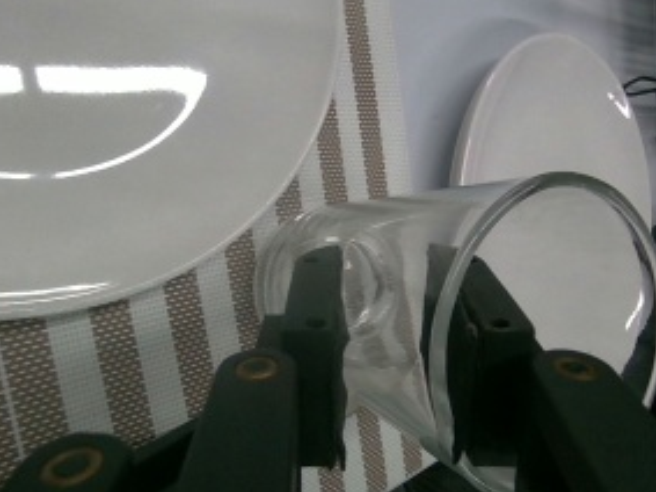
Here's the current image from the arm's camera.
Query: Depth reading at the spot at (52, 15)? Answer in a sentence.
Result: The z-distance from the camera to the spot at (52, 15) is 14.1 cm.
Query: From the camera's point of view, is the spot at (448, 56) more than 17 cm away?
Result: yes
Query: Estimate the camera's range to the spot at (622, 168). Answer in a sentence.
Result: The range from the camera to the spot at (622, 168) is 32.6 cm.
